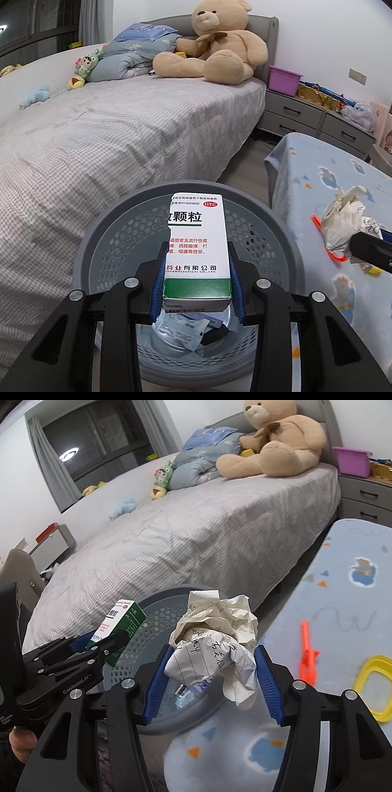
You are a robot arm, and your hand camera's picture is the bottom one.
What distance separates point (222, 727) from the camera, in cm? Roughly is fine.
roughly 16 cm
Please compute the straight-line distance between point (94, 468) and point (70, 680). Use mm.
roughly 2682 mm
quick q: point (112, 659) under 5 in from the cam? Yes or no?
no
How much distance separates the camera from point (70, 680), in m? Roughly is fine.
roughly 0.10 m
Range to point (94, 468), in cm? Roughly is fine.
roughly 172 cm
